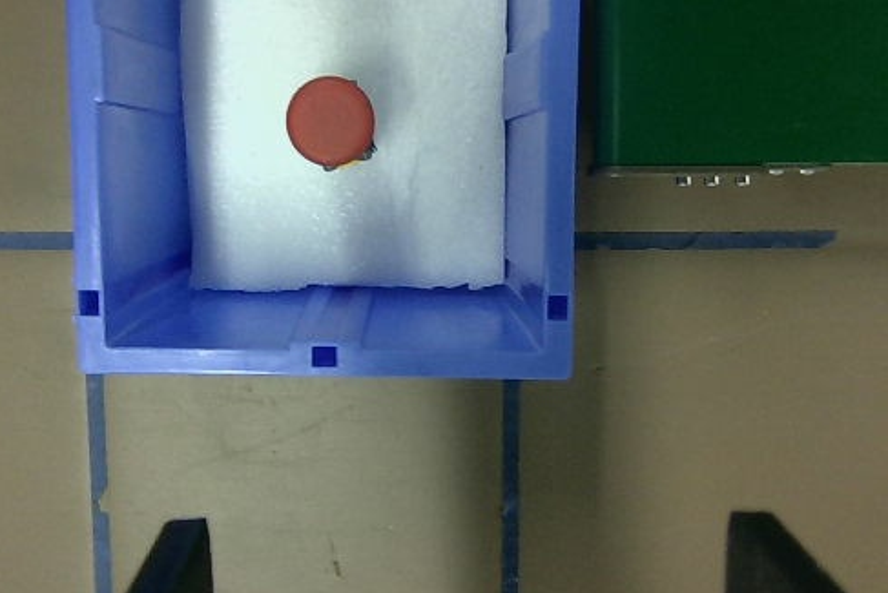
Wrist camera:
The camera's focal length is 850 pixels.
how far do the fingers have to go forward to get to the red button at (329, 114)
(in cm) 20.8
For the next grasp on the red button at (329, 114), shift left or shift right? left
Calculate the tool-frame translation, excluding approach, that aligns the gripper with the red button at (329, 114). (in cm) 4.3 to the left and 8.6 up
